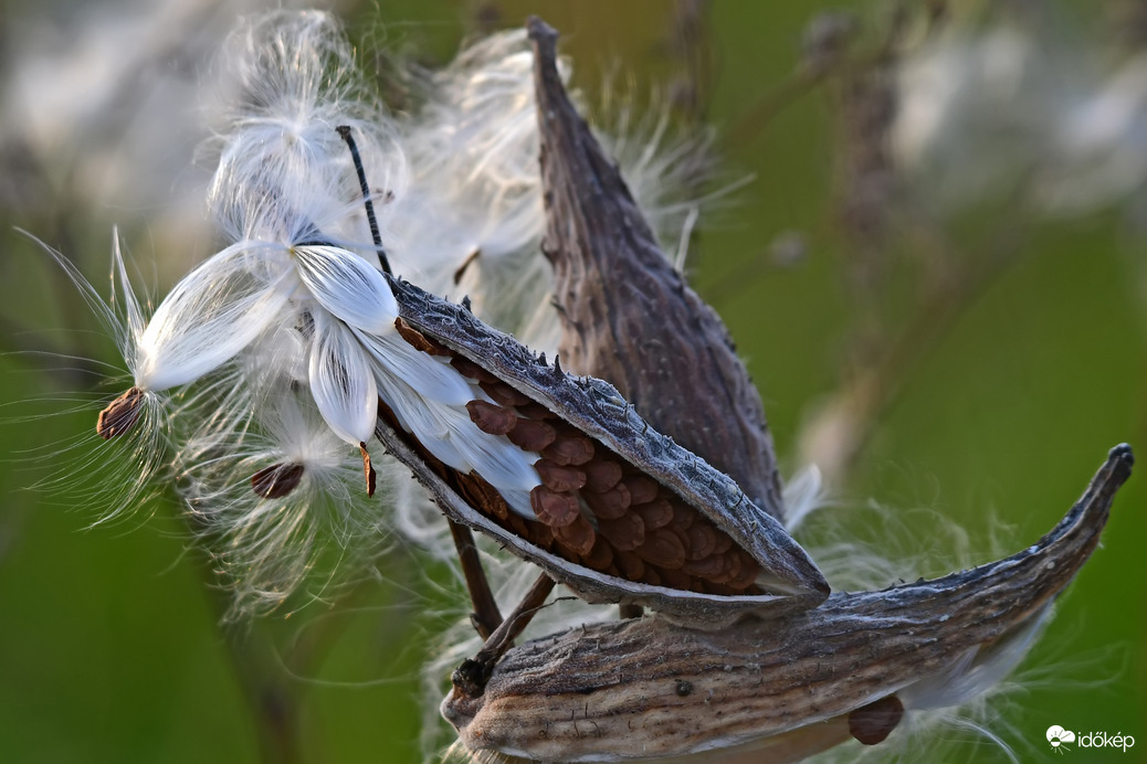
**Would the grey-brown pod at pixel x=635, y=458 go between two walls 1 centimetre apart?**
No

